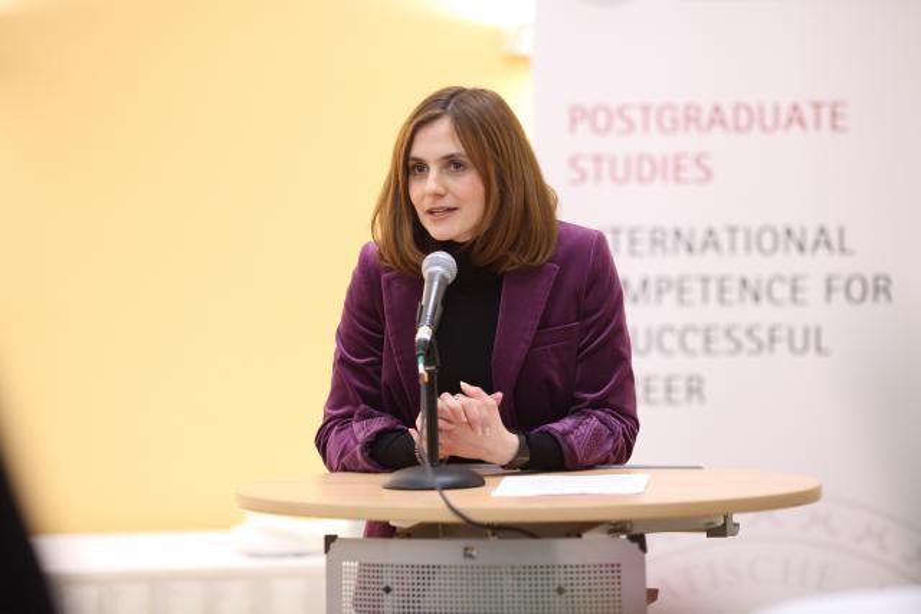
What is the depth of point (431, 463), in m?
6.624
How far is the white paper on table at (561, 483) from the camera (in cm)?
659.7
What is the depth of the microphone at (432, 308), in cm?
665.0
